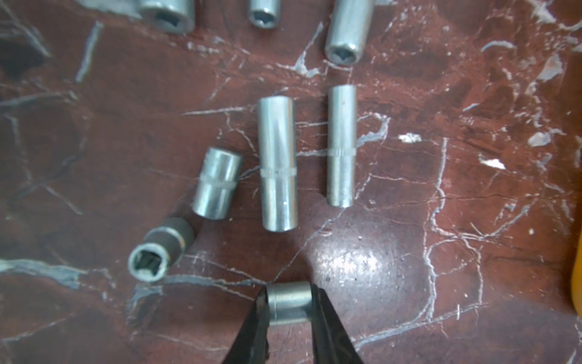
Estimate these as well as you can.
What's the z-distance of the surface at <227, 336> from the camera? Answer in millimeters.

99

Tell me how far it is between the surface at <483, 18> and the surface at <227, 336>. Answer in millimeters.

183

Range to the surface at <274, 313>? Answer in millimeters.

88

